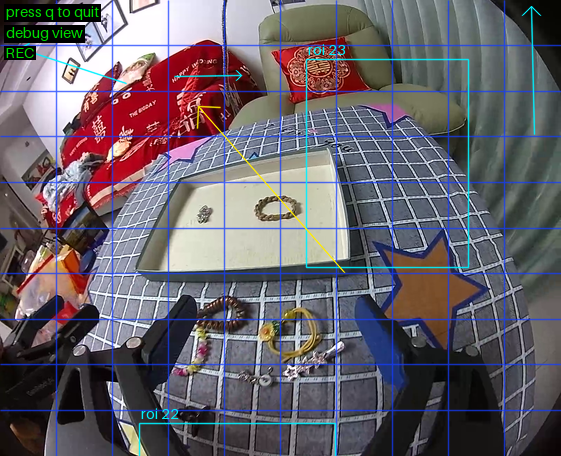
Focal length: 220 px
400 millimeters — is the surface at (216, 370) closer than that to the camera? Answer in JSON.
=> {"value": true}
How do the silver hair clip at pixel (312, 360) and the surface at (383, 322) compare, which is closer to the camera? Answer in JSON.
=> {"value": "surface at (383, 322)"}
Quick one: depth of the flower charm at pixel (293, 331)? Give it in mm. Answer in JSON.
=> {"value_mm": 203}
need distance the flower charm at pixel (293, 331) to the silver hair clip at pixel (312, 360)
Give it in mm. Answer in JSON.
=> {"value_mm": 36}
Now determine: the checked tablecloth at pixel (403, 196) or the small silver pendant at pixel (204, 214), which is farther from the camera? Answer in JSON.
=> {"value": "small silver pendant"}
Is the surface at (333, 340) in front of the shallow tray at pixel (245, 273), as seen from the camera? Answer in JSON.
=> {"value": true}
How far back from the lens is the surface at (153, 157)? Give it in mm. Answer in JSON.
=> {"value_mm": 1039}
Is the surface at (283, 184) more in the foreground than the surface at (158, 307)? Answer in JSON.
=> {"value": false}
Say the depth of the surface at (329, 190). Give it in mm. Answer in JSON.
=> {"value_mm": 304}
